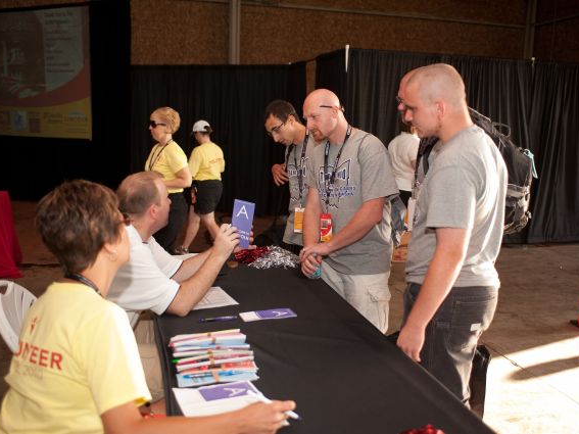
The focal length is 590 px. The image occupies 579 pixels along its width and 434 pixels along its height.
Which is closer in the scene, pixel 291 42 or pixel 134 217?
pixel 134 217

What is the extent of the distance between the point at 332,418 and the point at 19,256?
16.9 ft

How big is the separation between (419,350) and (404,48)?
390 inches

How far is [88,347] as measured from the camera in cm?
119

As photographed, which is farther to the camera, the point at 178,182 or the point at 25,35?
the point at 25,35

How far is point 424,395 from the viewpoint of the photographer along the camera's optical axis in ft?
4.95

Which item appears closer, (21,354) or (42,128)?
(21,354)

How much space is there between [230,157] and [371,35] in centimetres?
368

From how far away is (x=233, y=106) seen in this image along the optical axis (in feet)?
30.1

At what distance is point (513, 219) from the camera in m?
2.28

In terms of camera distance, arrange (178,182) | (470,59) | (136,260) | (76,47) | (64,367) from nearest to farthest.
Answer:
(64,367) → (136,260) → (178,182) → (470,59) → (76,47)

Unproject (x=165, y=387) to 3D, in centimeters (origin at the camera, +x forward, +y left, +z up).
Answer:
(158, 33, -46)

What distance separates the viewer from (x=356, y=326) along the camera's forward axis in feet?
6.67

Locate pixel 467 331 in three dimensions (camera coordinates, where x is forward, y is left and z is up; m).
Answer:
(1.97, -0.60, -0.39)

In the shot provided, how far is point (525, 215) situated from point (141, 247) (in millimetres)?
1516

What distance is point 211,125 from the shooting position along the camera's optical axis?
9408 millimetres

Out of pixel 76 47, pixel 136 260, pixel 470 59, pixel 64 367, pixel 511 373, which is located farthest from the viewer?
pixel 76 47

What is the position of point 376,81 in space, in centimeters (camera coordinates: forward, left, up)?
(649, -96, 151)

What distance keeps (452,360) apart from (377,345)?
295 mm

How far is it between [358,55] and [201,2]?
4553 mm

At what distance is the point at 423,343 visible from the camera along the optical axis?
191 centimetres

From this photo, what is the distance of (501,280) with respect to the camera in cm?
569

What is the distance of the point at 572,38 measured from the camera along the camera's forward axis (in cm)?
1036
